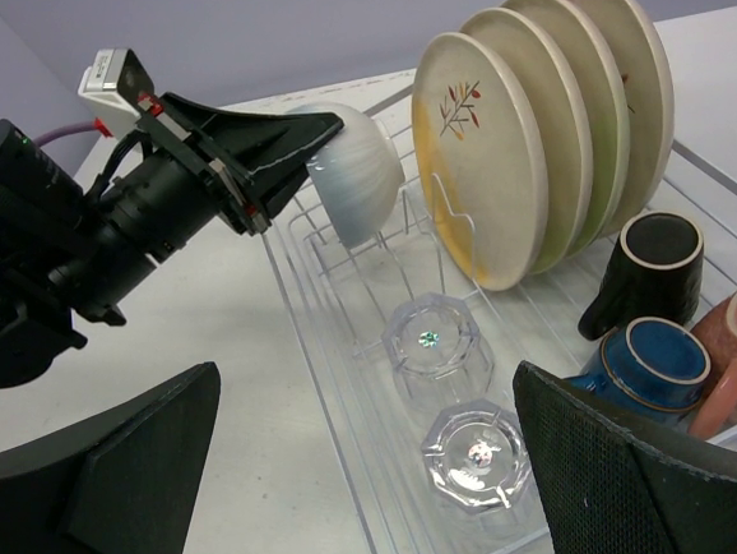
- What's the range from the camera to the dark blue cup seen at [650, 365]?
- 29.4 cm.
- Give me the range from the camera to the small white bowl seen at [357, 178].
- 35.4 cm.
- Quick sanity check: the cream plates seen at [485, 148] more than 80 cm out from the camera? Answer yes or no.
- No.
- Which sits in front relative to the camera, the point at [0, 406] or the point at [557, 315]?
- The point at [557, 315].
- which is nearer, the point at [472, 72] or the point at [270, 268]
- The point at [472, 72].
- Tell me how far into the scene the point at [323, 35] sits, measured from the camera.
- 74.2 cm.
